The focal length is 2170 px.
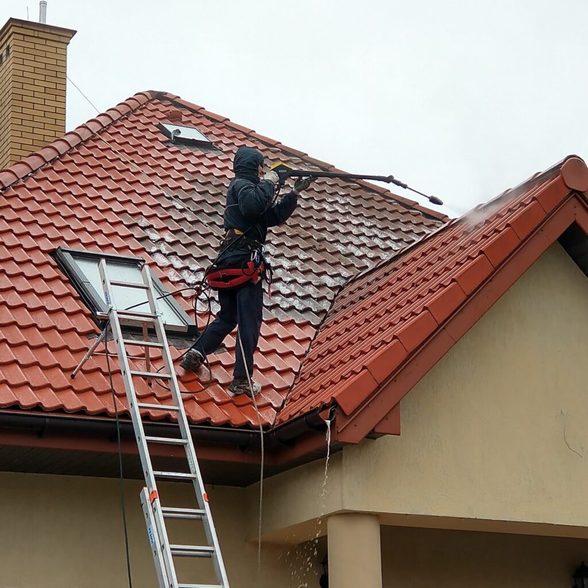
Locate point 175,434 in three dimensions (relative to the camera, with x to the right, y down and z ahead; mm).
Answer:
(-834, 996, 15359)

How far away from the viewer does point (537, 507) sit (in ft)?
53.1

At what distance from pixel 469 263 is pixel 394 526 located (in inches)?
112

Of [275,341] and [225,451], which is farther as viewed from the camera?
[275,341]

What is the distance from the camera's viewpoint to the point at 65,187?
21.9 metres

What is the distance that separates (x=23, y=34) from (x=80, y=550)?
11.8m

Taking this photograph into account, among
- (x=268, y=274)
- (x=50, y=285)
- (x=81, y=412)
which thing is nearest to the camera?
(x=81, y=412)

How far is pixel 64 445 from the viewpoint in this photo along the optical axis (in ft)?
48.5

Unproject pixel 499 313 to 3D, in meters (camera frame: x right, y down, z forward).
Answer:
(1.61, 0.16, 17.02)

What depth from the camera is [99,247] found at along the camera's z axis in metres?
19.8

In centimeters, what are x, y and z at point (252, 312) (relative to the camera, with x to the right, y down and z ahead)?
(-33, 15, 1720)

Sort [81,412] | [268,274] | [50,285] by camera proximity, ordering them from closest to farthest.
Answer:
[81,412] → [50,285] → [268,274]

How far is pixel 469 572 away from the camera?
61.5 ft

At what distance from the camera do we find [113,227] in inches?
819

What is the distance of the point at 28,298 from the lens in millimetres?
17656

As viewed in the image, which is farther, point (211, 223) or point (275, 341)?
point (211, 223)

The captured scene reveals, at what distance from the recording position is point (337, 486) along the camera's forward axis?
15.1 m

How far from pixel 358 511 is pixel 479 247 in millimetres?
3027

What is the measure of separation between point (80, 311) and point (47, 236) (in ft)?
7.00

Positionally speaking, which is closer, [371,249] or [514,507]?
[514,507]

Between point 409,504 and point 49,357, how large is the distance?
2.96 meters

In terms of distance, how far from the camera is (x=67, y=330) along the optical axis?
17.1m

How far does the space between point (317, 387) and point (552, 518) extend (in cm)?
202
